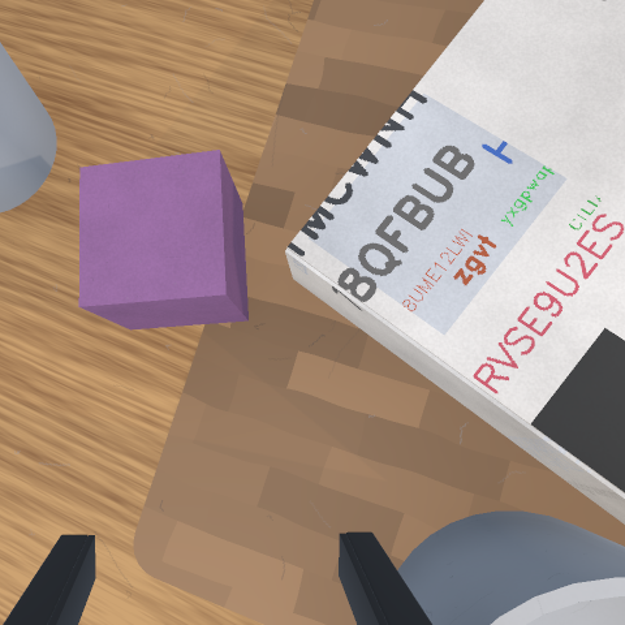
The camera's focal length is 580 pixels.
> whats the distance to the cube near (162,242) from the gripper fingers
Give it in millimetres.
Around 82 millimetres
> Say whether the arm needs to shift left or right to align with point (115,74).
Left
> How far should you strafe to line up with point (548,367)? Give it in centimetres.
Right: 8.3 centimetres
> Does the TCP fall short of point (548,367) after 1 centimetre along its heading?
Yes
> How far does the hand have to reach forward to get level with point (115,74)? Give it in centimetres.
Around 11.6 centimetres
